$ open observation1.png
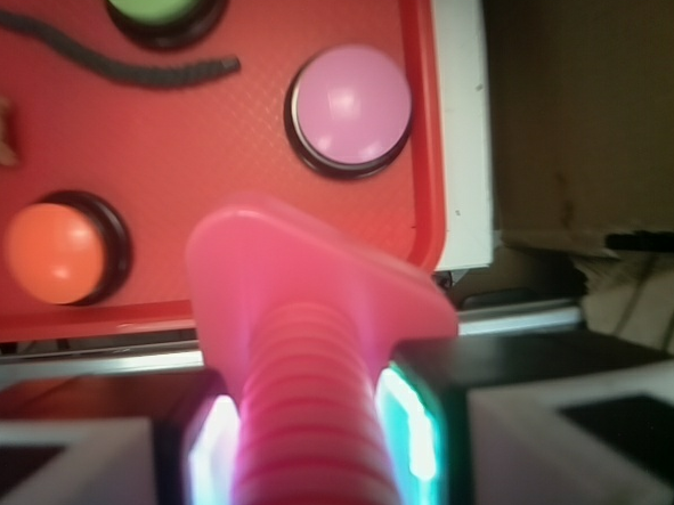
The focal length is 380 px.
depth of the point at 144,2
roughly 20.7 cm
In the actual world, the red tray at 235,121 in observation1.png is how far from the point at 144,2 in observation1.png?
roughly 8.7 cm
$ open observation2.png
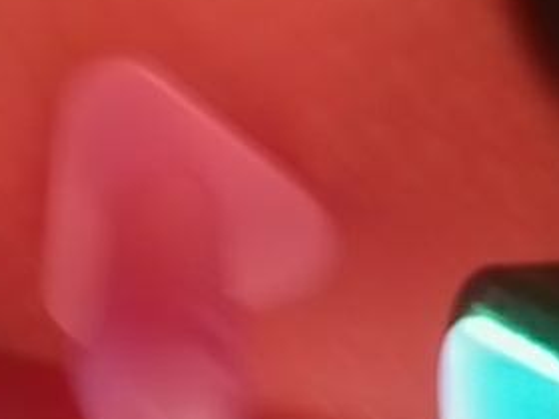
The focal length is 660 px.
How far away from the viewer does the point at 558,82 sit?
roughly 11.5 cm
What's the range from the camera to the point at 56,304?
roughly 11.6 cm
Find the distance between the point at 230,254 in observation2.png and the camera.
roughly 10.5 cm
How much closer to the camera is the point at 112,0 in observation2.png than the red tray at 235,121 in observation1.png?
14.9 cm
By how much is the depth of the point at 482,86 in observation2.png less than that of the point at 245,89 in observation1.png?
13.4 cm
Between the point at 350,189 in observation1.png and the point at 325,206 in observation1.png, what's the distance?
roughly 2.1 cm
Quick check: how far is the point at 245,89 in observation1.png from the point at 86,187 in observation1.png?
roughly 13.3 cm
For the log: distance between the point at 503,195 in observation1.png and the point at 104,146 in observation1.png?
roughly 29.5 cm
